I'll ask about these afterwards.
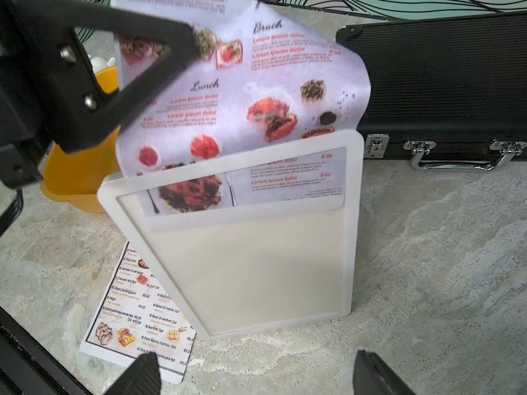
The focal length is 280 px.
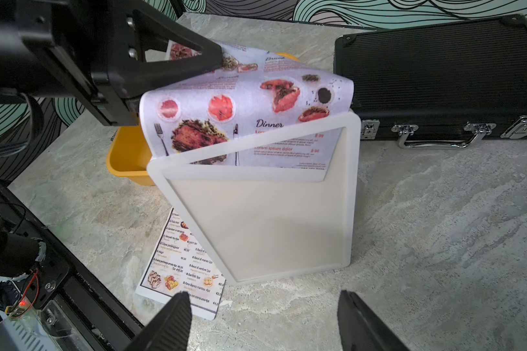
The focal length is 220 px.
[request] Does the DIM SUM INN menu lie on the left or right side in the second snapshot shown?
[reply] left
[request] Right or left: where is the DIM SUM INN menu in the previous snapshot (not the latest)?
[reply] left
